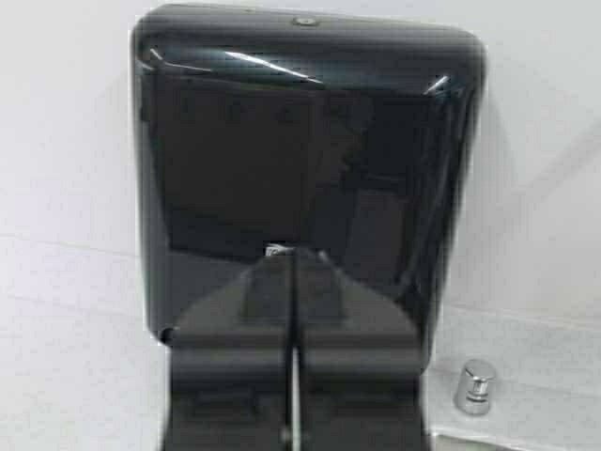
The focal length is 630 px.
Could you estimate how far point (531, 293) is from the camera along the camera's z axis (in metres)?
0.710

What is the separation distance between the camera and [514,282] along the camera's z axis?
0.707 metres

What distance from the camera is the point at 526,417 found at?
0.716 m

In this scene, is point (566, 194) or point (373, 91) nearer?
point (373, 91)

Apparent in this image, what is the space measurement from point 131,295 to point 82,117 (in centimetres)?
23.7

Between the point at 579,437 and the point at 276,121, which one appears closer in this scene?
the point at 276,121

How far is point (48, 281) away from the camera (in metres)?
0.830

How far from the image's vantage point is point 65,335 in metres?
0.784

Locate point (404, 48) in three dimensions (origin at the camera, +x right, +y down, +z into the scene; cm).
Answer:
(8.0, -15.5, 49.6)

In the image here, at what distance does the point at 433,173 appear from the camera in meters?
0.505

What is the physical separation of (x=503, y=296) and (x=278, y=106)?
0.377 m

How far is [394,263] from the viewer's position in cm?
54.2

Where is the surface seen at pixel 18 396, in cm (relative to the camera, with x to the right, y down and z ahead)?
(-31.5, 17.0, 68.4)

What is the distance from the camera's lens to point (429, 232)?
534 mm

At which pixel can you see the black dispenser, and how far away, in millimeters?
(310, 159), 504 millimeters

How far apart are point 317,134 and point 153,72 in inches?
5.67

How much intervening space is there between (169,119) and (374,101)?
16.9 centimetres
